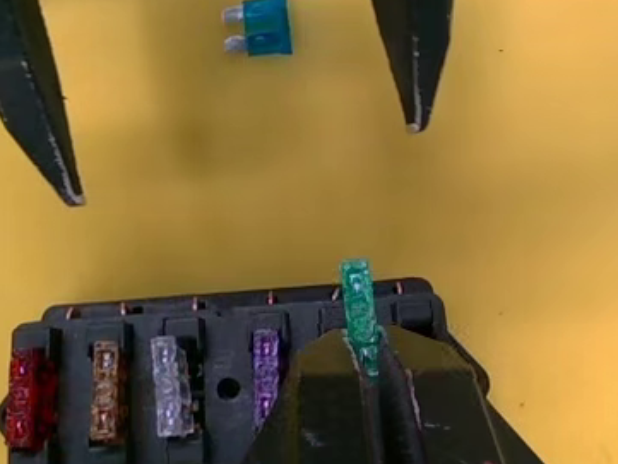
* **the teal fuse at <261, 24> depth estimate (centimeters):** 18.4
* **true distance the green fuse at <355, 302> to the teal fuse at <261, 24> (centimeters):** 10.7
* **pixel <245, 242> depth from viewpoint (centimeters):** 16.6
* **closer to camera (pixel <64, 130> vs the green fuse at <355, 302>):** green fuse at <355, 302>
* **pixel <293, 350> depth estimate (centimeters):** 13.2
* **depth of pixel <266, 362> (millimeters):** 126
